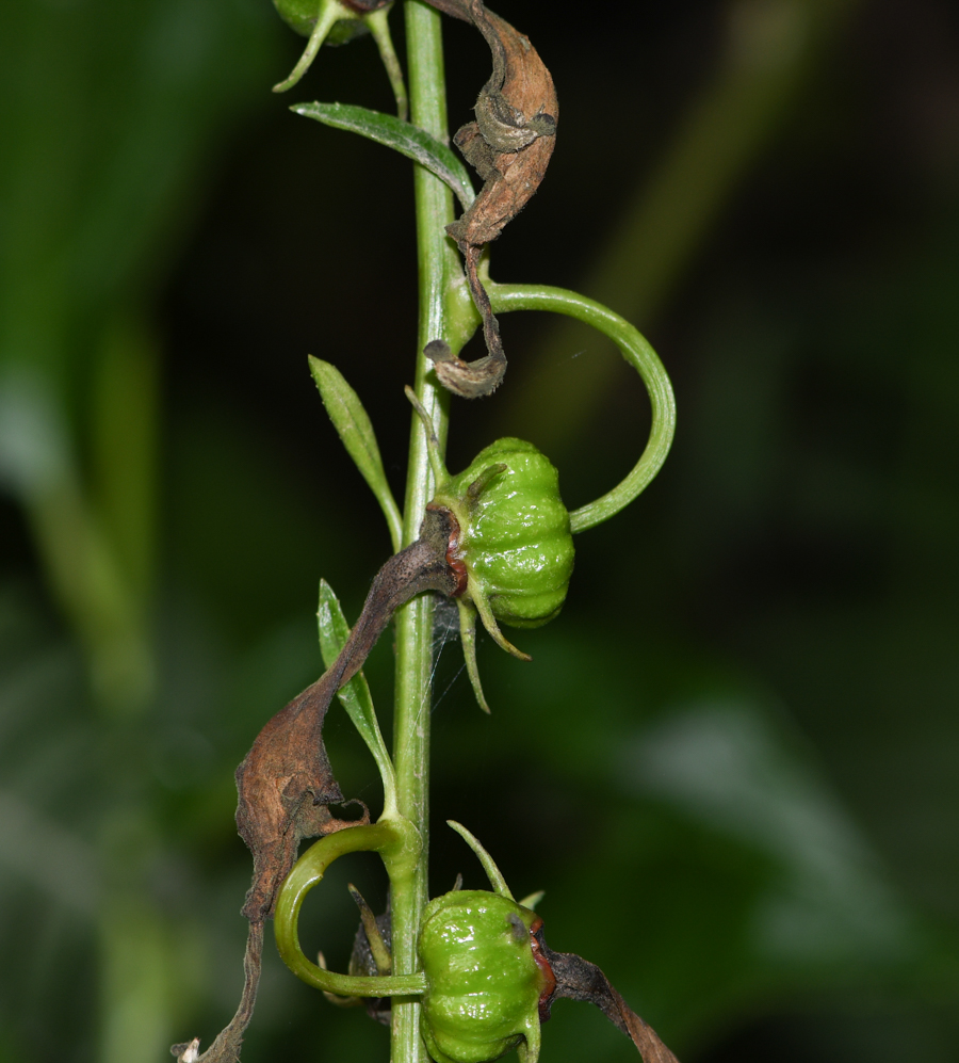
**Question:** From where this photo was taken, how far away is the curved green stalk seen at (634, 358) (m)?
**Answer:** approx. 0.099 metres

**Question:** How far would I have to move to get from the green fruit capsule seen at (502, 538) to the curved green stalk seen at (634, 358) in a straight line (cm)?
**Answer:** approx. 1.3 centimetres

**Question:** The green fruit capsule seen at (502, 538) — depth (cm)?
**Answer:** approx. 9.5 centimetres

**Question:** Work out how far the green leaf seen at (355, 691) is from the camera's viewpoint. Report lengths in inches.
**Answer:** approx. 3.9 inches

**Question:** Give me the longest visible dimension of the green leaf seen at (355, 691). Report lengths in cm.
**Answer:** approx. 1.3 centimetres

